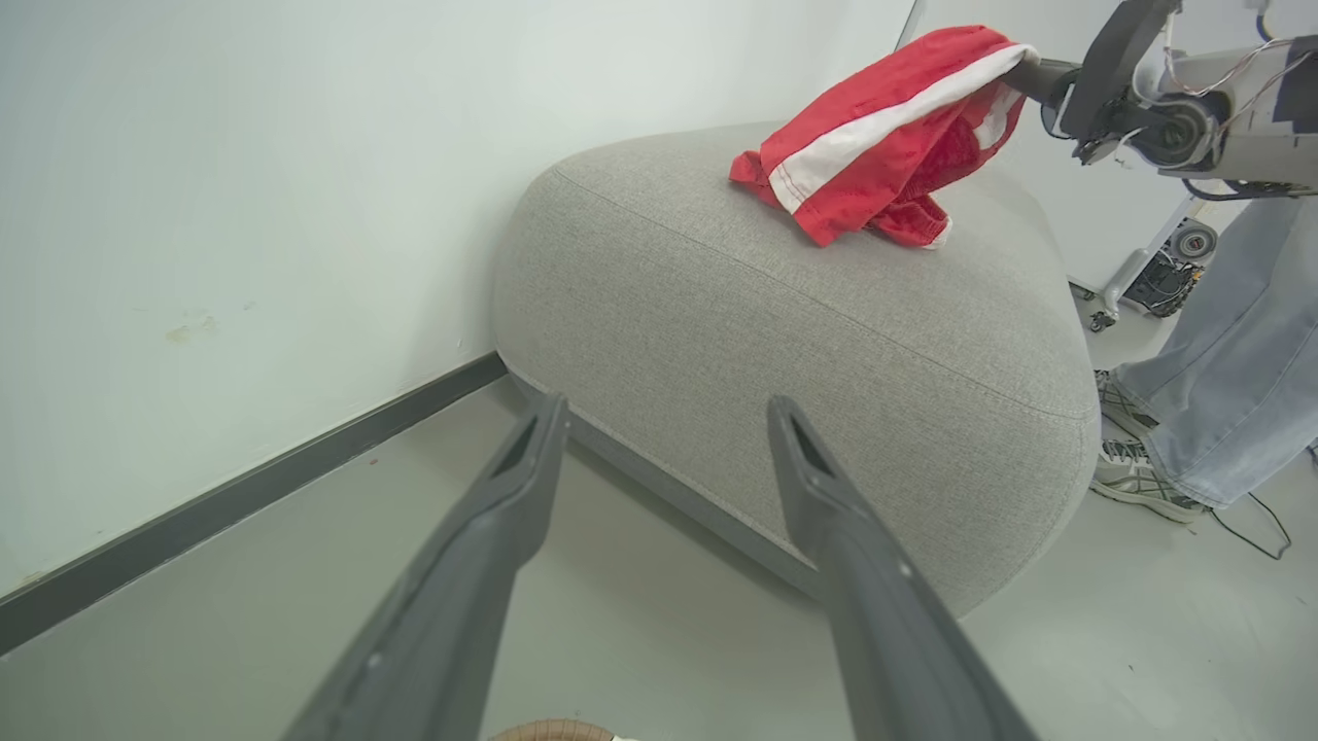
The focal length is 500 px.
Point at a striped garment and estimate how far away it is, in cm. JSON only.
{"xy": [876, 155], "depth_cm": 37.5}
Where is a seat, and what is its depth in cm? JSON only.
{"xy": [803, 341], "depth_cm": 38.2}
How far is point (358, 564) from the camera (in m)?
0.461
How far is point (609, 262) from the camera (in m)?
0.430
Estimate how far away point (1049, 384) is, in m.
0.358
